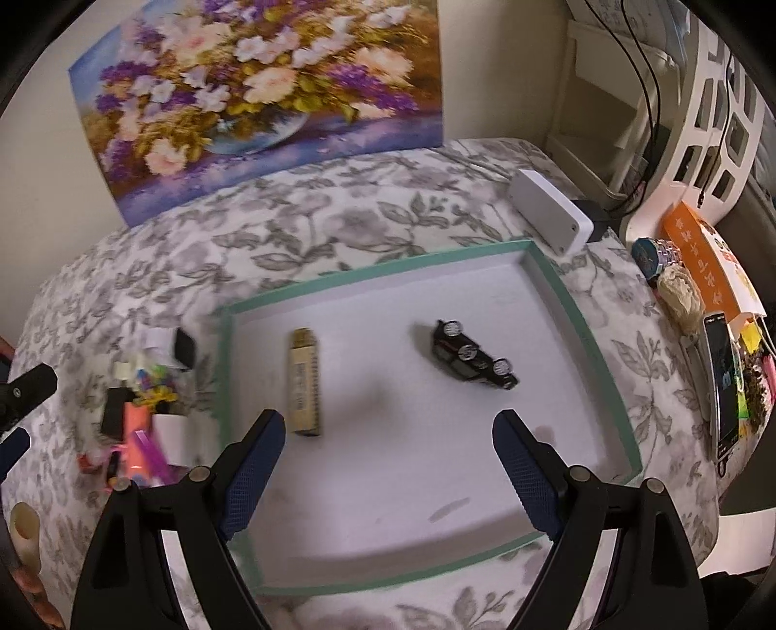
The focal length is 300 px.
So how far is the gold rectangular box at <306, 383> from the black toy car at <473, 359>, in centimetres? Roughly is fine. 12 cm
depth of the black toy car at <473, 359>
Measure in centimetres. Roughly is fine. 19 cm
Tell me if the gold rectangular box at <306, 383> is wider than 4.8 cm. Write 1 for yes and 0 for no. 0
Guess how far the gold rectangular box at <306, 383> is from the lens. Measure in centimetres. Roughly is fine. 20 cm
